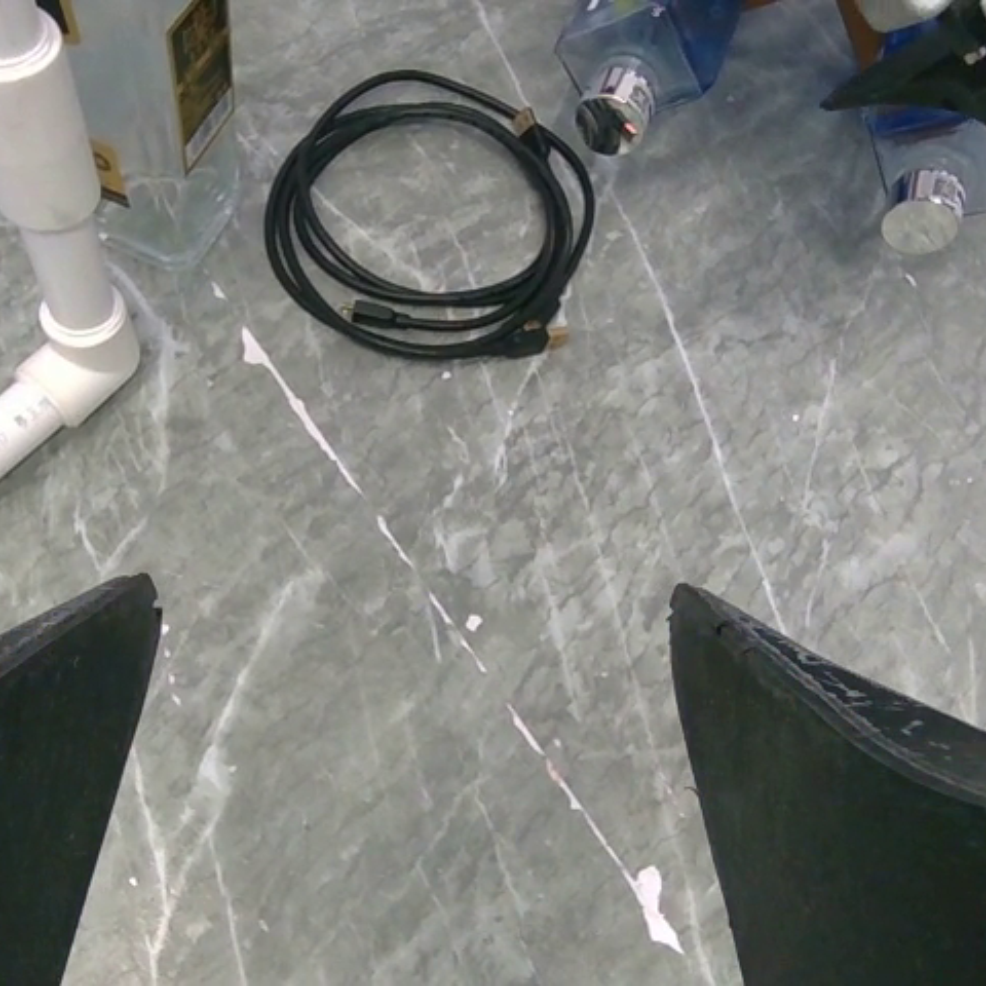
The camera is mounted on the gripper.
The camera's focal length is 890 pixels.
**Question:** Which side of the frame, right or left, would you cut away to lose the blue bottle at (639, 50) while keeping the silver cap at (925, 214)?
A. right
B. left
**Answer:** B.

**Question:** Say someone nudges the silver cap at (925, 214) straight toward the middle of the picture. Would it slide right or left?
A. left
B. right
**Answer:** A.

